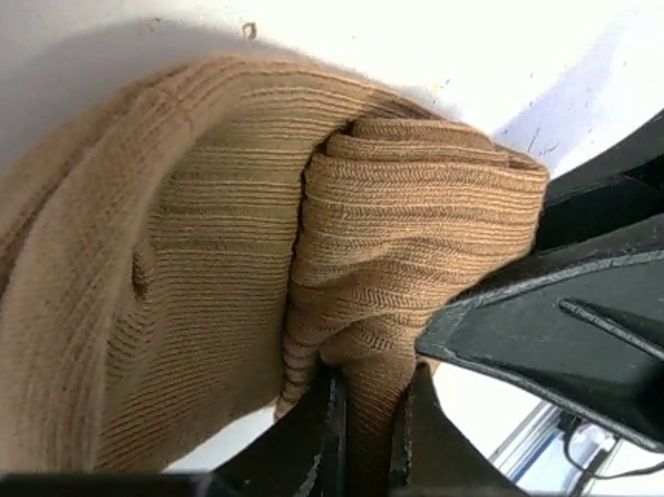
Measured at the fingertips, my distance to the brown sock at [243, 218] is 58 mm.
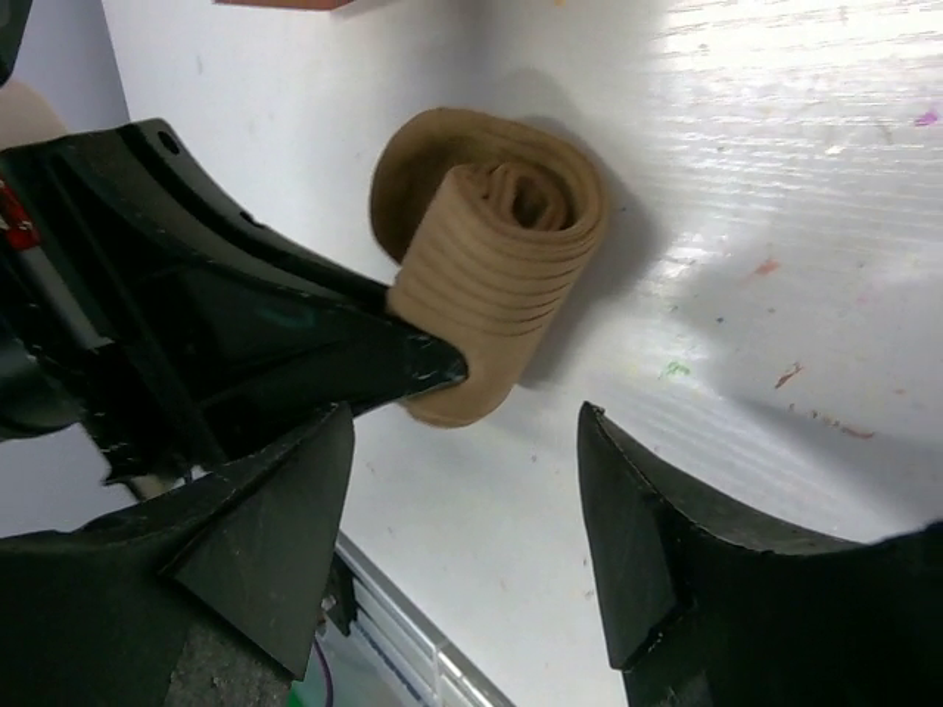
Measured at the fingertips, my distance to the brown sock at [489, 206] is 58 mm.
